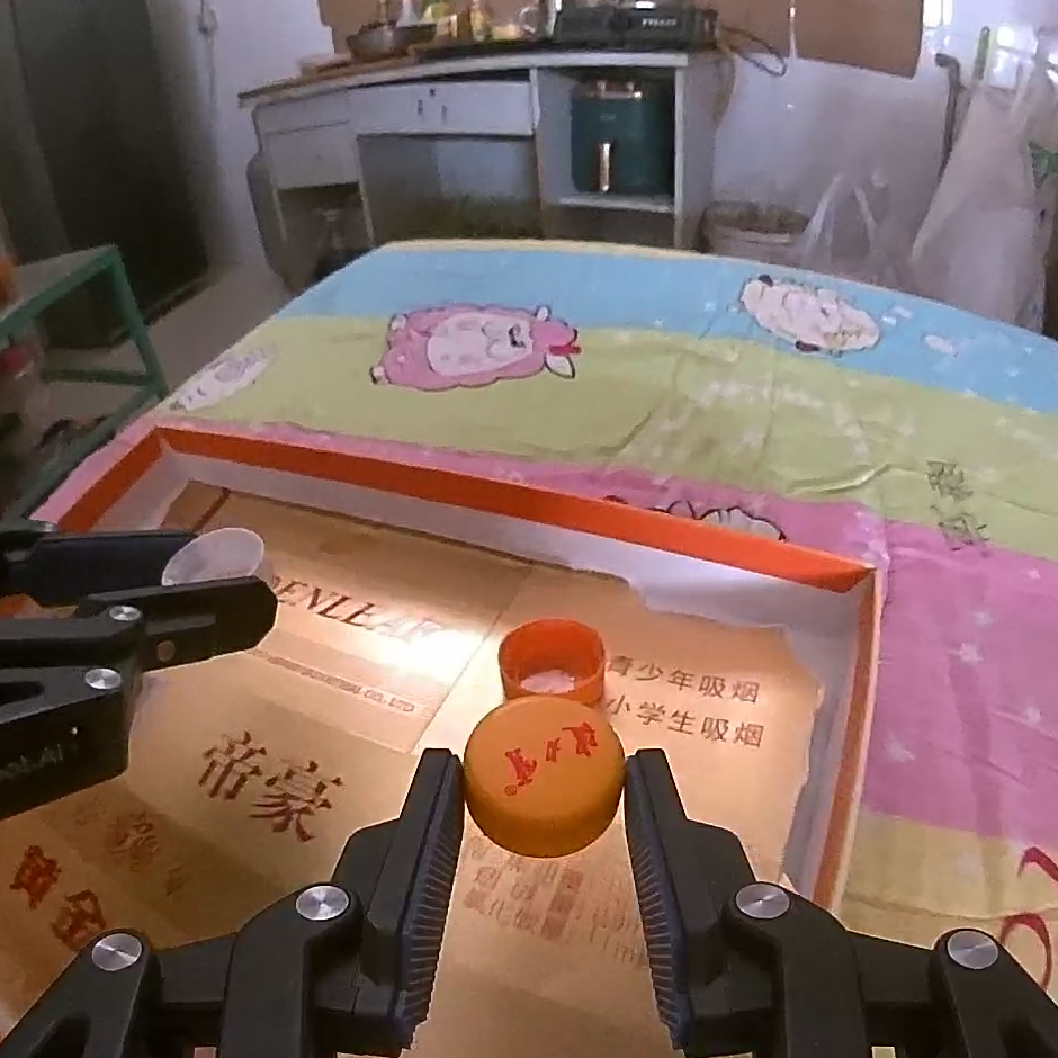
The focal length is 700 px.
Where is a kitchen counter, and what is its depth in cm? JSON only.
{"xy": [473, 73], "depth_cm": 125.6}
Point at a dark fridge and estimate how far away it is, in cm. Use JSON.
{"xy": [79, 124], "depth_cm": 156.8}
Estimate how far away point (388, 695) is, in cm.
20.3
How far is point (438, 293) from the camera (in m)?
0.429
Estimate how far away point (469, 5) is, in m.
1.471
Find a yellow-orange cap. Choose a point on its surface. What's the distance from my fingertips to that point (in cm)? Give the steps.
Where the fingertips would meet: pixel (554, 781), depth ≈ 12.9 cm
Yellow-orange cap: pixel (546, 794), depth ≈ 11.7 cm
Forward = object depth − fingertip depth = 11.7 − 12.9 = -1.2 cm
Right of the fingertips ≈ -0.2 cm
Down from the fingertips ≈ -0.1 cm
Straight-line distance = √(forward² + right² + down²) = √((-1.2)² + (-0.2)² + (-0.1)²) = 1.2 cm
